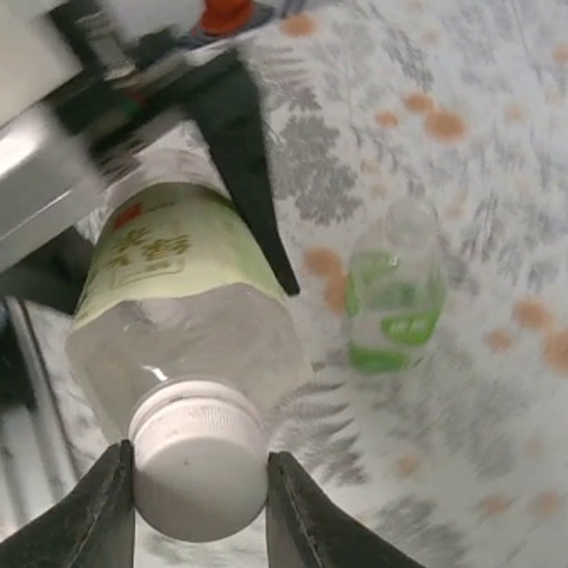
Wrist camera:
A person stands opposite the camera, facing it. Is 'reach right from the green-tinted bottle at x=398, y=296' the right advice for getting the held bottle at x=178, y=293? -> Yes.
If the white cap at x=200, y=465 stays put and the green-tinted bottle at x=398, y=296 is nudged sideways toward it, is the green-tinted bottle at x=398, y=296 nudged left or right? -> Left.
Scanning upward from the bottom edge of the image, which of the held bottle at x=178, y=293 or the white cap at x=200, y=465 do you hit first? -> The white cap.
